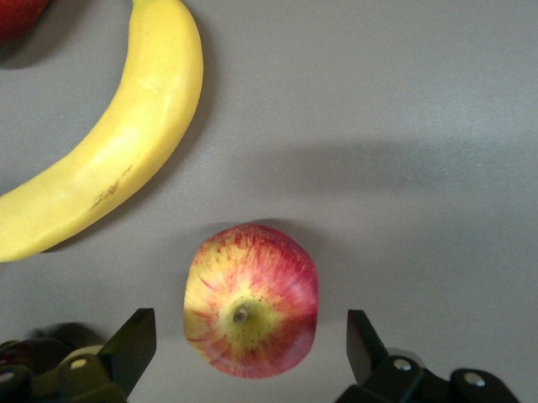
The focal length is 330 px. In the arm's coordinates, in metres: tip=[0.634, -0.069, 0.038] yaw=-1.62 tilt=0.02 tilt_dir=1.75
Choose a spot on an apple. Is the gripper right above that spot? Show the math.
Apple: at (250, 300)
Where the gripper would land: (251, 328)
Offset right in the picture ≈ 0.002 m
Offset up in the picture ≈ 0.022 m
Picture right, in the arm's axes = (cos(yaw), sin(yaw)) = (cos(-1.62), sin(-1.62)) = (-0.049, -0.999)
Picture up, in the arm's axes = (-sin(yaw), cos(yaw)) = (0.999, -0.049)
Move = offset right * picture right + offset up * picture up = 0.002 * (-0.049, -0.999) + 0.022 * (0.999, -0.049) = (0.022, -0.003) m
Target = tip + move = (0.634, -0.069) + (0.022, -0.003) = (0.656, -0.072) m
Distance to move = sqrt(0.022^2 + (-0.003)^2) = 0.022 m
Lined up (within 0.02 m)? 0.022 >= 0.02, so no
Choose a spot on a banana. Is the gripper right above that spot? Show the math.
Banana: at (109, 143)
Where the gripper would land: (251, 328)
Offset right in the picture ≈ -0.068 m
Offset up in the picture ≈ 0.094 m
Picture right, in the arm's axes = (cos(yaw), sin(yaw)) = (cos(-1.62), sin(-1.62)) = (-0.049, -0.999)
Picture up, in the arm's axes = (-sin(yaw), cos(yaw)) = (0.999, -0.049)
Move = offset right * picture right + offset up * picture up = -0.068 * (-0.049, -0.999) + 0.094 * (0.999, -0.049) = (0.097, 0.063) m
Target = tip + move = (0.634, -0.069) + (0.097, 0.063) = (0.731, -0.006) m
Distance to move = sqrt(0.097^2 + 0.063^2) = 0.116 m
Lined up (within 0.02 m)? 0.116 >= 0.02, so no
